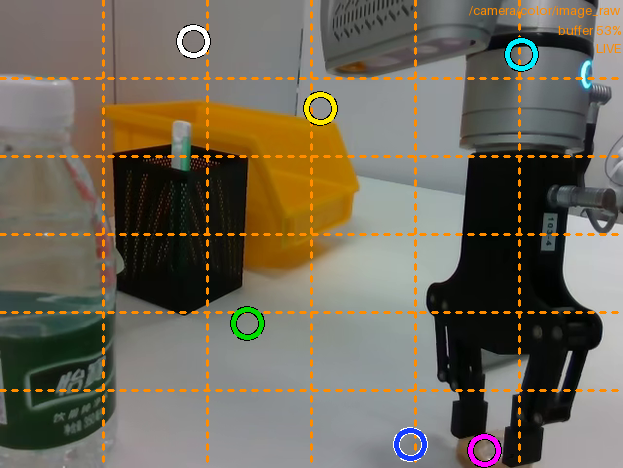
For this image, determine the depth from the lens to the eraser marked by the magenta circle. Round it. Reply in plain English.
The eraser marked by the magenta circle has a depth from the camera of 30 centimetres.
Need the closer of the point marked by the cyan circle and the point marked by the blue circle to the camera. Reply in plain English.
Between the point marked by the cyan circle and the point marked by the blue circle, the one that comes first in depth is the point marked by the cyan circle.
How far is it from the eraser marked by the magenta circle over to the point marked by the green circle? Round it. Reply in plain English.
In the real scene, the eraser marked by the magenta circle and the point marked by the green circle are separated by 19 centimetres, point to point.
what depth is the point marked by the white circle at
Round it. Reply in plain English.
The camera is separated from the point marked by the white circle by 70 centimetres.
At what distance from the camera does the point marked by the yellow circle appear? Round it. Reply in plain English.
In this image, the depth of the point marked by the yellow circle is roughly 95 centimetres.
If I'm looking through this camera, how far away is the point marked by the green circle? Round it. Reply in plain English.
The z-distance from the camera to the point marked by the green circle is 43 centimetres.
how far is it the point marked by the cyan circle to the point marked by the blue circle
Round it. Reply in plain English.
Straight-line distance, the point marked by the cyan circle to the point marked by the blue circle: 20 centimetres.
